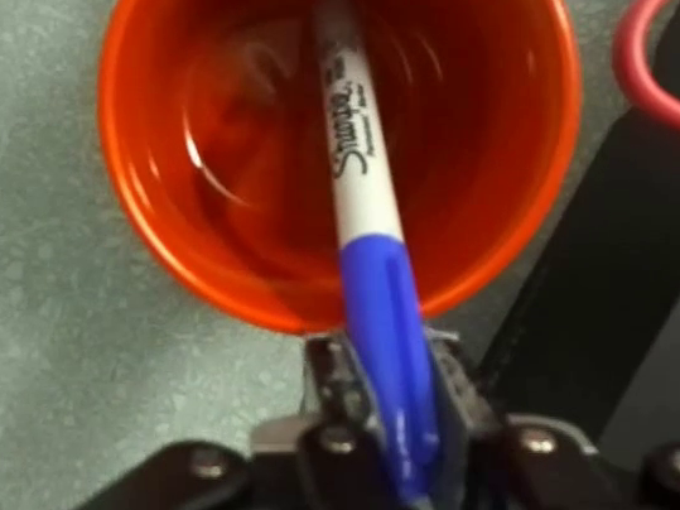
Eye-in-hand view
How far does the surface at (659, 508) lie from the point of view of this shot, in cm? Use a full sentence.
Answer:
From the viewpoint of this photo, the surface at (659, 508) is 12.1cm away.
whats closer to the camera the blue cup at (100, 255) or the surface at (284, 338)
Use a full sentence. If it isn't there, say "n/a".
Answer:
n/a
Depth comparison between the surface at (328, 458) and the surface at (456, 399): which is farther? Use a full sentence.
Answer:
Measured from the camera, the farther of the surface at (328, 458) and the surface at (456, 399) is the surface at (456, 399).
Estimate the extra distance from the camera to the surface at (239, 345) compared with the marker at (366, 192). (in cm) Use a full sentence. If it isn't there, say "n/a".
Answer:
Relative to the camera, the surface at (239, 345) is deeper than the marker at (366, 192) by 8.8cm.
